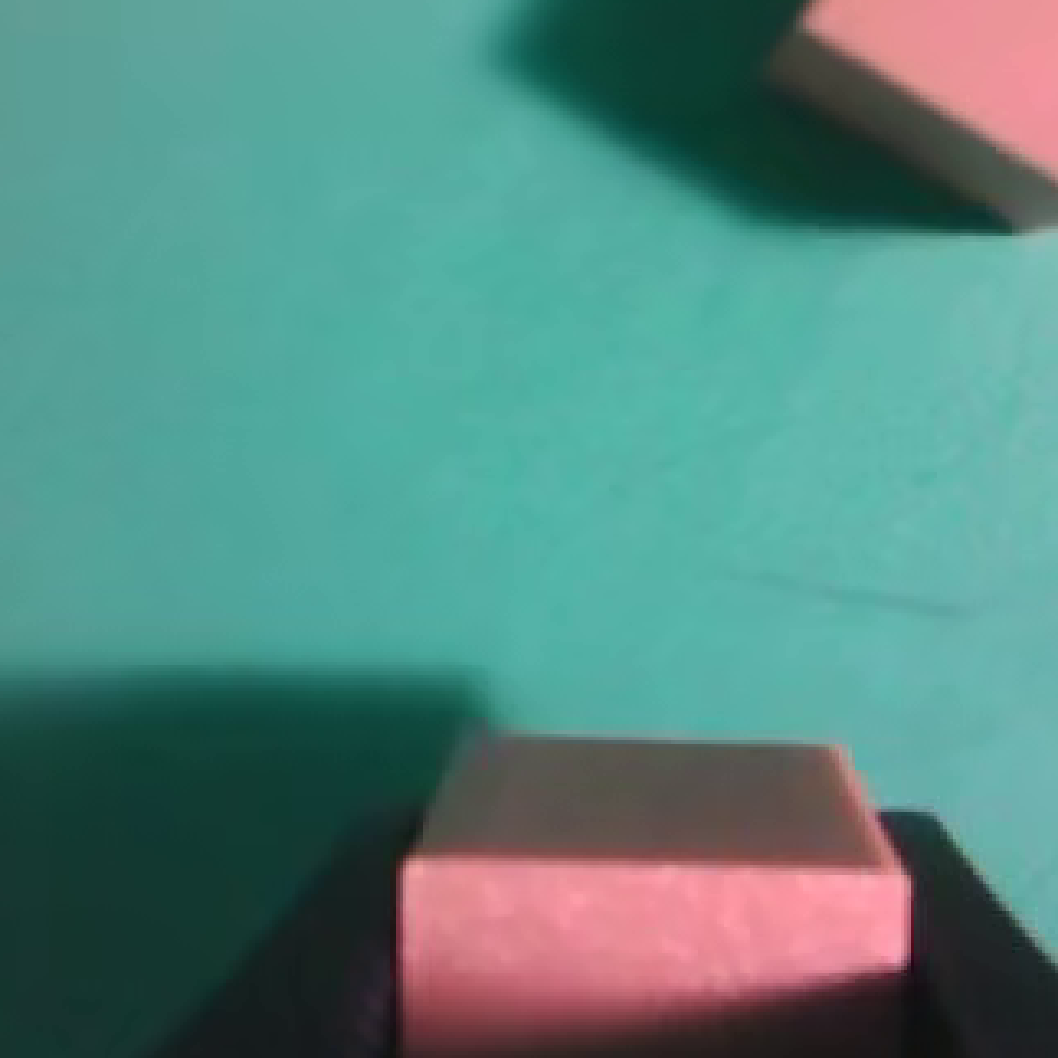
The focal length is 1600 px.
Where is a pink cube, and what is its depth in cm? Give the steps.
Position in the image: (656, 931)
Edges: (404, 1015), (899, 1015)
Size in pixels = 899 − 404 = 495 px
True size ≈ 3.0 cm
Depth = focal length × true size / size in pixels = 1600 × 3.0 / 495 = 9.7 cm
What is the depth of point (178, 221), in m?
0.15
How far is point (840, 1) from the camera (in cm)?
12.2
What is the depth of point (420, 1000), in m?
0.10
